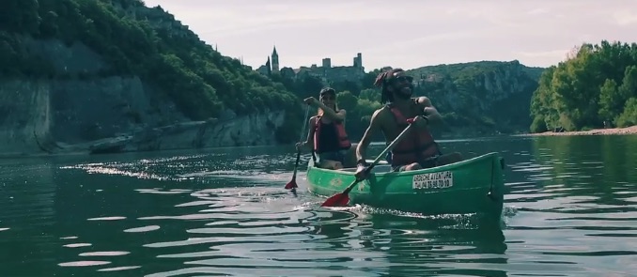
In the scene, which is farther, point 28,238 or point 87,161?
point 87,161

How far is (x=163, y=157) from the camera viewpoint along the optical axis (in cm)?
5641

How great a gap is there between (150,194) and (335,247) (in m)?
10.9

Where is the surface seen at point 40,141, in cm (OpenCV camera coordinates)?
(-2634, 27, 7625)

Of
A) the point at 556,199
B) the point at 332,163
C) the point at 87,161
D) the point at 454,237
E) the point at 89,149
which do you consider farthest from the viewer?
the point at 89,149

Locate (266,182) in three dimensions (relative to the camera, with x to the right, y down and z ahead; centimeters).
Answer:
(-155, 131, 2388)

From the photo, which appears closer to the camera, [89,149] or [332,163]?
[332,163]

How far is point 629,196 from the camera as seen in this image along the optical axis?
49.9 feet

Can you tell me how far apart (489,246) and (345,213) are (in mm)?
4829

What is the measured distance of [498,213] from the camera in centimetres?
1223

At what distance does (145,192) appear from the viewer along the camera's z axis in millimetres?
21344

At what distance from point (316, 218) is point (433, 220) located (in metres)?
2.16

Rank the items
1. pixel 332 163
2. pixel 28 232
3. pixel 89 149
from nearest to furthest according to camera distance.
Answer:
pixel 28 232 < pixel 332 163 < pixel 89 149

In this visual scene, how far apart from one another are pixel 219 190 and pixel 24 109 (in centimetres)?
6006

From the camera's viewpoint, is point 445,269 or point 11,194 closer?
point 445,269

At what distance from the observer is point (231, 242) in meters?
11.0

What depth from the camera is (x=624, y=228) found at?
10906 mm

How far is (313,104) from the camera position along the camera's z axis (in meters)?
18.7

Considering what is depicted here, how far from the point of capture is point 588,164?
2716 centimetres

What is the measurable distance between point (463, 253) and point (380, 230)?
2520 mm

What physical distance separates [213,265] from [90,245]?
2805 mm

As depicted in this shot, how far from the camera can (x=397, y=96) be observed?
14.0 metres

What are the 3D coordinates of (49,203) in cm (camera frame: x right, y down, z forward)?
(-629, 151, 1878)
